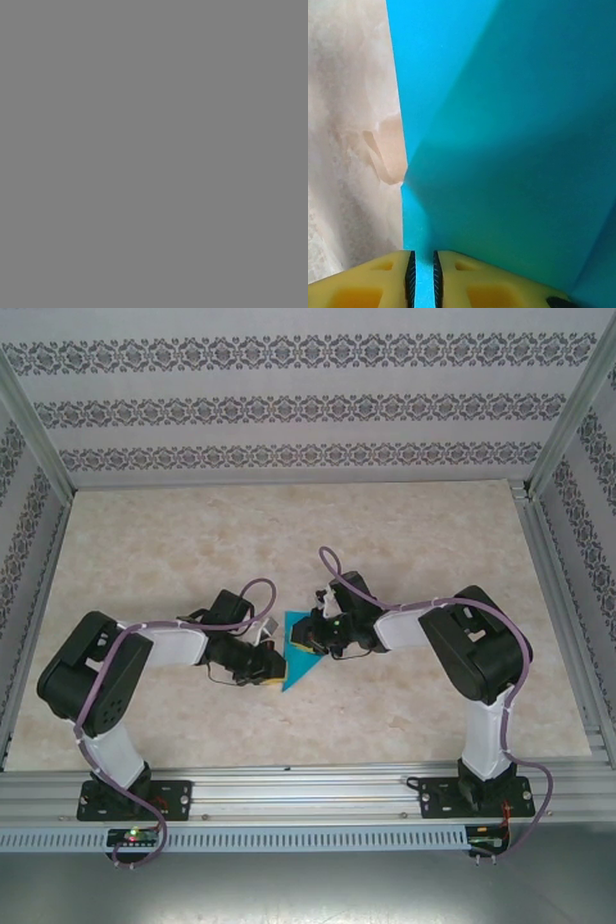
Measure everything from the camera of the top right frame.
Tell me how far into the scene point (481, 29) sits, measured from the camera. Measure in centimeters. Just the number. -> 6.5
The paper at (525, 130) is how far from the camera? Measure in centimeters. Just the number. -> 6.3
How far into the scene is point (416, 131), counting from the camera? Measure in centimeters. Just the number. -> 8.9
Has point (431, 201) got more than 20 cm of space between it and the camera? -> No
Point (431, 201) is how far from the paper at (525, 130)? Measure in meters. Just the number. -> 0.039
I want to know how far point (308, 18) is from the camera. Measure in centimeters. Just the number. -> 13.6
